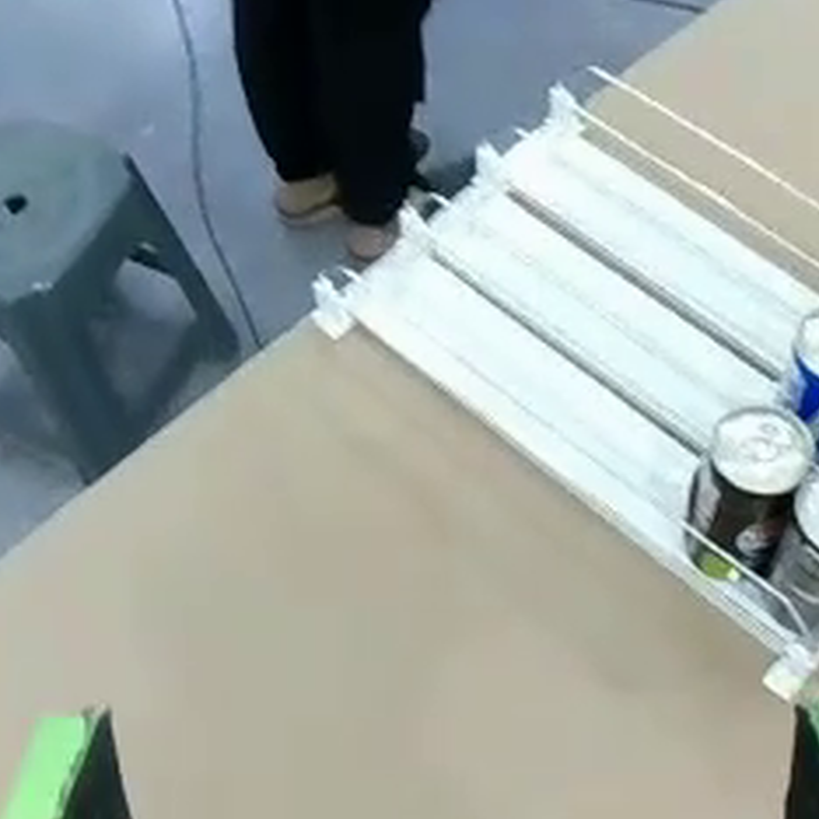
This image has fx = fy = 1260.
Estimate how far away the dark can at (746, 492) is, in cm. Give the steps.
Physical size ≈ 5.1 cm
Edge pixels: (696, 470), (789, 511)
Size in the image = √((789 - 696)² + (511 - 470)²) = 102 px
Distance from the camera = focal length × physical size / size in the image = 1260 × 5.1 / 102 = 63.0 cm
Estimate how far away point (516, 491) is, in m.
0.740
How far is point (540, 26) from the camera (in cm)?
225.6
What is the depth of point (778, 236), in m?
0.832
